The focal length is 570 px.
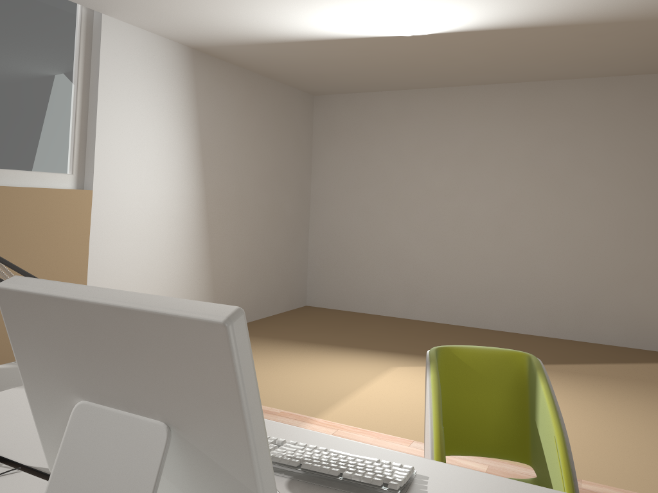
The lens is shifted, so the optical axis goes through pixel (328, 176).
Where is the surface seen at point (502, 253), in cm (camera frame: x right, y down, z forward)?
(184, 82, 598)

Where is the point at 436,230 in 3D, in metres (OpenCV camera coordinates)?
(1.20, 0.61, 6.33)

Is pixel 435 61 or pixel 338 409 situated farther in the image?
pixel 435 61

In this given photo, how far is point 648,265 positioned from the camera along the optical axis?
17.6ft

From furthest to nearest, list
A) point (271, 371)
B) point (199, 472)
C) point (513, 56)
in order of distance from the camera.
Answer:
point (513, 56) → point (271, 371) → point (199, 472)

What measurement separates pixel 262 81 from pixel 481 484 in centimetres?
533

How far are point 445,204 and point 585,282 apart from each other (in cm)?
160

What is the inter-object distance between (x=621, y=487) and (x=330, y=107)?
515 cm

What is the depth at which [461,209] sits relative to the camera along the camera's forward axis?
6.21 metres

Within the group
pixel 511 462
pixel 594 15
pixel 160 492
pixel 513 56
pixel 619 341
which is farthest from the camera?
pixel 619 341

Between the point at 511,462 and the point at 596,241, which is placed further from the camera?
the point at 596,241

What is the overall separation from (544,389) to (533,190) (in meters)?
4.54

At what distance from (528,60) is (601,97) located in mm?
1094

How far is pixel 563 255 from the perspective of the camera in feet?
18.7

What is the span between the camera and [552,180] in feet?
19.0

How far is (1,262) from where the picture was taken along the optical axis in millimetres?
1213

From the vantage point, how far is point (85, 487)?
2.67 feet

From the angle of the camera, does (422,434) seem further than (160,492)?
Yes

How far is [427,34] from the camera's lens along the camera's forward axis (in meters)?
4.47

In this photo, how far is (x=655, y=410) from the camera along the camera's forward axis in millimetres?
3676

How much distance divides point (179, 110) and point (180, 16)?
99cm

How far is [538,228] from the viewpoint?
19.1 ft

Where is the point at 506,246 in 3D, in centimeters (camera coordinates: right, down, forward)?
(187, 74, 597)
